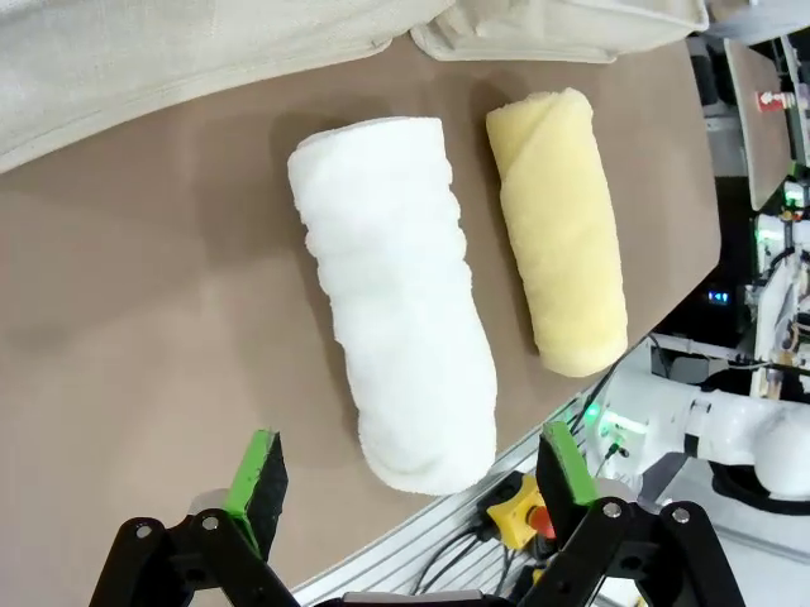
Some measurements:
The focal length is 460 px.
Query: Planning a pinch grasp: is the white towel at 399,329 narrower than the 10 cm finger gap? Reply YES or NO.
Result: YES.
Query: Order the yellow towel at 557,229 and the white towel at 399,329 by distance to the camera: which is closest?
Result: The white towel.
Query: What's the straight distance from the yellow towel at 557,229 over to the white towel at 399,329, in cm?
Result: Around 14.6 cm.
